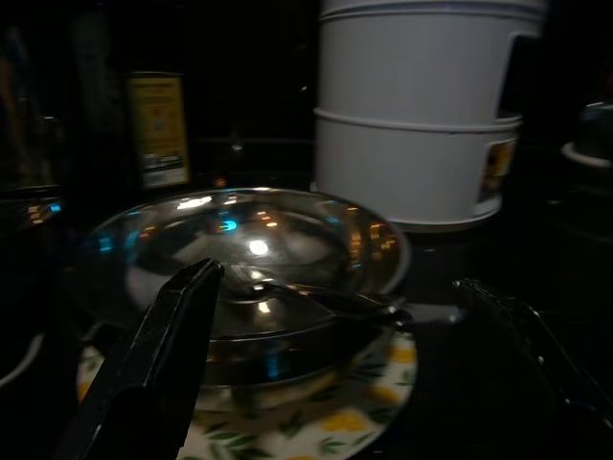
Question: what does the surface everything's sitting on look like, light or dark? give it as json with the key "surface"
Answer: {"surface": "dark"}

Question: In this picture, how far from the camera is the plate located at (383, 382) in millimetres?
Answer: 201 mm

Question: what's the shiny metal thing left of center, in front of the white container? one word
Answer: bowl

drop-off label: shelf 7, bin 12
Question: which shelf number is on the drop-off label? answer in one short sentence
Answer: it's shelf 7.

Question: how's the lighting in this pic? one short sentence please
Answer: it's very dim, with most of the background lost in black.

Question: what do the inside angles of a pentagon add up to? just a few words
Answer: 540 degrees

